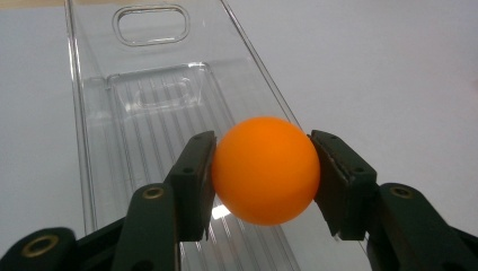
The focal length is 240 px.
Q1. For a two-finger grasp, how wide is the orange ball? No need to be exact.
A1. Approx. 35mm

